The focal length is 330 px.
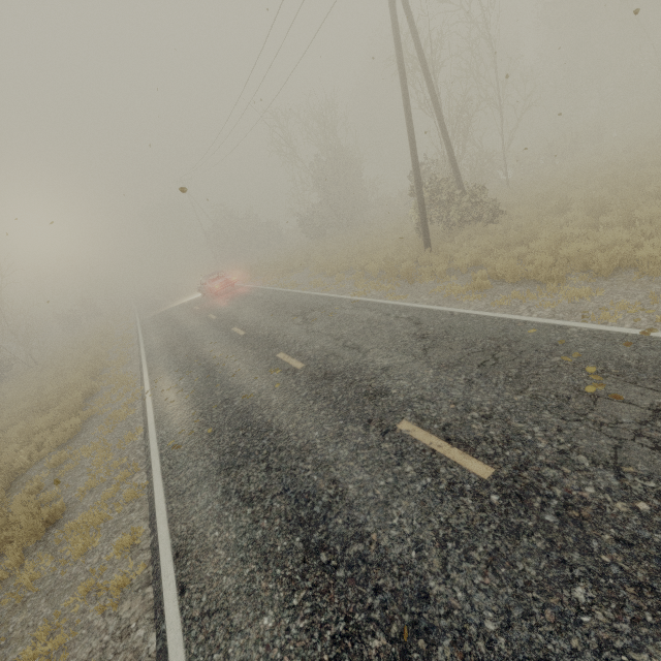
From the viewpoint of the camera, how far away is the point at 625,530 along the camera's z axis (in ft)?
9.35

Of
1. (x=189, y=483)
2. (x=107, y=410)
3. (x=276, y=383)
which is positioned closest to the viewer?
(x=189, y=483)

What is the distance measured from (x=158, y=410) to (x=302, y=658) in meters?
7.64

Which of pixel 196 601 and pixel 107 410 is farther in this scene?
pixel 107 410

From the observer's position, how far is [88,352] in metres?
20.6

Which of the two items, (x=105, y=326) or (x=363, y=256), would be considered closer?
(x=363, y=256)

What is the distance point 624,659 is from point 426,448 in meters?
2.38

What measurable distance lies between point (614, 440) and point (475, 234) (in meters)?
11.3

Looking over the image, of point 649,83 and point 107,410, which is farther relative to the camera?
point 649,83

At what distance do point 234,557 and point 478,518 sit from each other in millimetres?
2925

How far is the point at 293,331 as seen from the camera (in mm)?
10547

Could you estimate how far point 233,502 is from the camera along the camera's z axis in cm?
491

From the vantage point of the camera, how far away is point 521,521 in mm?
3213

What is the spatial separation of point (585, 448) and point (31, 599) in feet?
25.9

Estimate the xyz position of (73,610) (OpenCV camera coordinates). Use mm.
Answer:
(-3449, 3768, 4441)

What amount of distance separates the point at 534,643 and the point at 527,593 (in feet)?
1.09

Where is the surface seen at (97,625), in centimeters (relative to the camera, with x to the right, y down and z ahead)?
(-295, 373, 418)

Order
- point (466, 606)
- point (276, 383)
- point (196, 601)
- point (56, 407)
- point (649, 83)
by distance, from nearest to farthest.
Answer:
point (466, 606)
point (196, 601)
point (276, 383)
point (56, 407)
point (649, 83)

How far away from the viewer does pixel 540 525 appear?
3119mm

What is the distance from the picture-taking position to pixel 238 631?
333 centimetres

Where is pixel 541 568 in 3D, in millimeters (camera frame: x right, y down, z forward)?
(1807, 2037, 2828)

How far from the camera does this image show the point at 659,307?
18.7 feet
